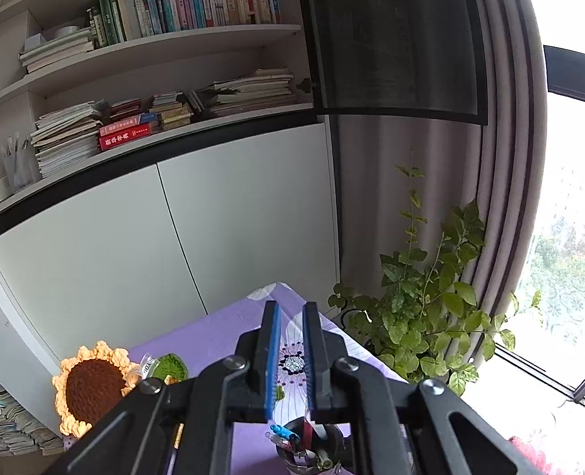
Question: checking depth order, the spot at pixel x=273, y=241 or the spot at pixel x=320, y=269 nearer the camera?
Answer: the spot at pixel x=273, y=241

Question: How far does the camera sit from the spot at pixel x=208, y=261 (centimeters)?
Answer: 74.6 centimeters

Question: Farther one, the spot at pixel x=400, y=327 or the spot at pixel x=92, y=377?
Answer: the spot at pixel x=400, y=327

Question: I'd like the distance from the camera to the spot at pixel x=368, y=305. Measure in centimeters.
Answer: 76.3 centimeters

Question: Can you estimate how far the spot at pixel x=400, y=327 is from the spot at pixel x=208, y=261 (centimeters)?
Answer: 53.0 centimeters

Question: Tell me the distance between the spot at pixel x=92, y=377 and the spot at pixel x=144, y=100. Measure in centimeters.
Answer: 83.2 centimeters

